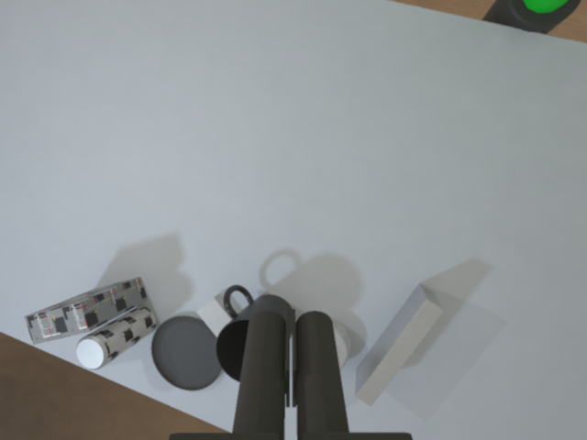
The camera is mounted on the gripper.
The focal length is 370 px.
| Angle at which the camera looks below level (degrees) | 77 |
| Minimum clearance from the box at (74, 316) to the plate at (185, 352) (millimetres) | 49 |
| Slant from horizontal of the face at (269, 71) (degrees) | 0 |
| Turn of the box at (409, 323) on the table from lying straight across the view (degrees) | 58 |
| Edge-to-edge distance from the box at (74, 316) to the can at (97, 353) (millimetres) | 8 |
